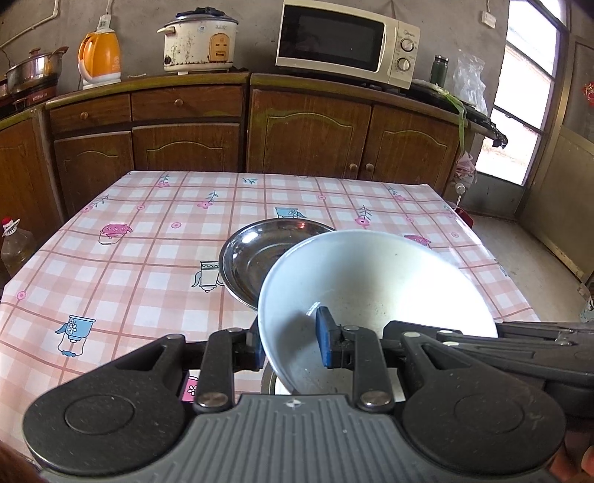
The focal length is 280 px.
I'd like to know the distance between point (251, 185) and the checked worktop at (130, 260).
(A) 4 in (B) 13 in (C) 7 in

(B) 13 in

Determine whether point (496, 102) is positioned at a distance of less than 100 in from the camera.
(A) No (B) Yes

(B) Yes

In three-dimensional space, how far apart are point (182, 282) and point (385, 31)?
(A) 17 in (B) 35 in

(B) 35 in

